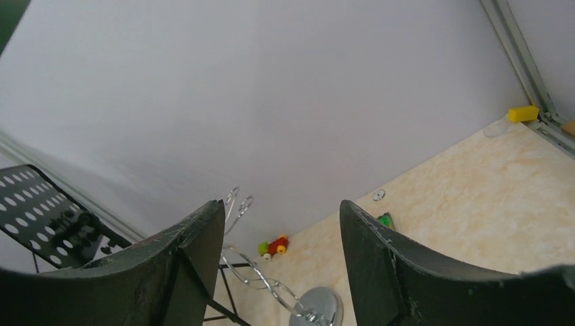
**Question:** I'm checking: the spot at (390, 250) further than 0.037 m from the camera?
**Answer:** yep

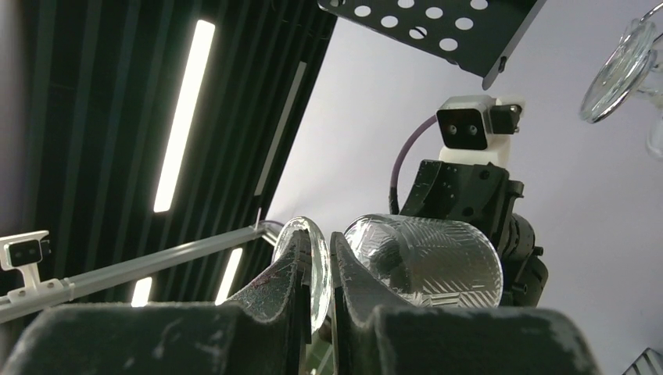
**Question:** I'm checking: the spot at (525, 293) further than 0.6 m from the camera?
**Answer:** nope

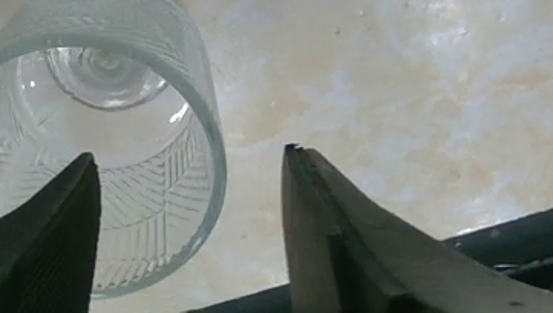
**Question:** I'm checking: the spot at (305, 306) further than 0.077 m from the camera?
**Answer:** yep

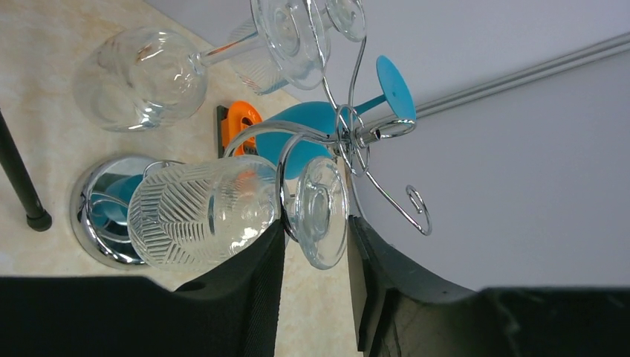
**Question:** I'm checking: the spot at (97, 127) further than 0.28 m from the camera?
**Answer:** yep

